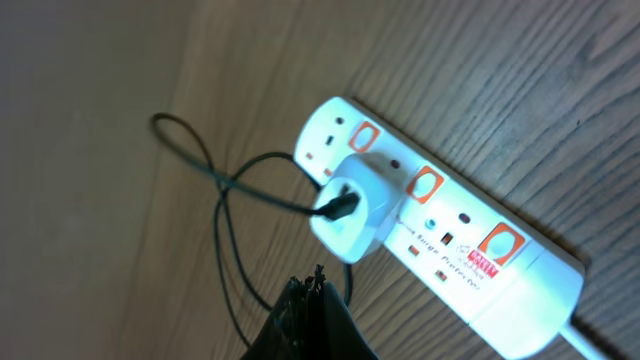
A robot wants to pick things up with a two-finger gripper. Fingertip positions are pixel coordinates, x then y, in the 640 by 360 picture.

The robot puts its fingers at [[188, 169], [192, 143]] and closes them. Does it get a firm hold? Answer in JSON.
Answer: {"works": true}

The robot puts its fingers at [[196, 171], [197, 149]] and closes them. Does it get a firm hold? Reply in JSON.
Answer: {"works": true}

